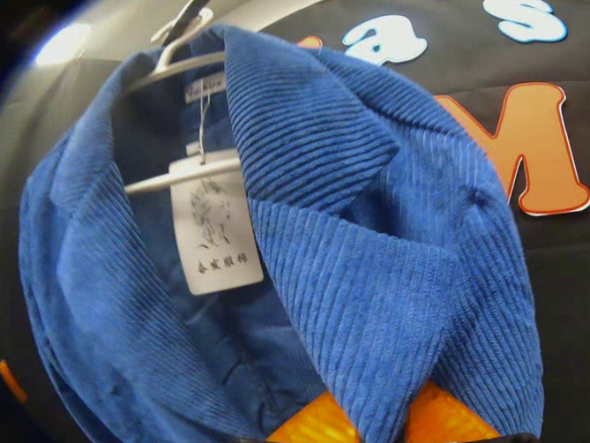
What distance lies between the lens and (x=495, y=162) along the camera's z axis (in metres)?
0.442

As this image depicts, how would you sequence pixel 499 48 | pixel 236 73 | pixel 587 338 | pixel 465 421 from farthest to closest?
pixel 499 48 > pixel 587 338 > pixel 236 73 > pixel 465 421

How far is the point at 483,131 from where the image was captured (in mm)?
453

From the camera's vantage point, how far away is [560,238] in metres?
0.350

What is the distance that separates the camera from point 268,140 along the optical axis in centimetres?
10.0

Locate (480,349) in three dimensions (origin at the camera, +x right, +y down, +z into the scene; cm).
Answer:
(7.2, 6.0, 8.5)

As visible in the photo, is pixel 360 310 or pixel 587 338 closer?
pixel 360 310

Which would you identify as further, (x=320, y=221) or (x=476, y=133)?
(x=476, y=133)

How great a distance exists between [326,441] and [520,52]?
0.774m

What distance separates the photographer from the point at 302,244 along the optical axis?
9.3cm

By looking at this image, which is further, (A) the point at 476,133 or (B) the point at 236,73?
(A) the point at 476,133

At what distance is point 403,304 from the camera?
0.085 meters

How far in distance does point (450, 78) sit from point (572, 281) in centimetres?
56.9

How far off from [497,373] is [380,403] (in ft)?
0.185

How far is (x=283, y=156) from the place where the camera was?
99 millimetres

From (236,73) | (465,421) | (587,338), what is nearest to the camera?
(465,421)

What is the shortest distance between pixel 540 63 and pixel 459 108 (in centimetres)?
25.0

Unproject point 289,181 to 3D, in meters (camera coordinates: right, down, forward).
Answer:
(-0.002, -0.016, 0.099)

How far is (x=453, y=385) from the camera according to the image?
0.087m

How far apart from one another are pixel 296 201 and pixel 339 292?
0.125ft

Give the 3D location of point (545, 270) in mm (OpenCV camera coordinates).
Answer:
(461, 98, 365)

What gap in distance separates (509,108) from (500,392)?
0.599 metres

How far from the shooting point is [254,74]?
4.16 inches
